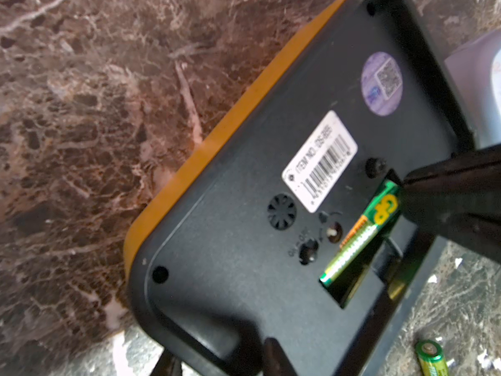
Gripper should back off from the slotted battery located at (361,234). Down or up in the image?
down
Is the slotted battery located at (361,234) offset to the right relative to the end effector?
yes
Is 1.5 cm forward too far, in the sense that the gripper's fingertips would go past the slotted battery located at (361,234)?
no
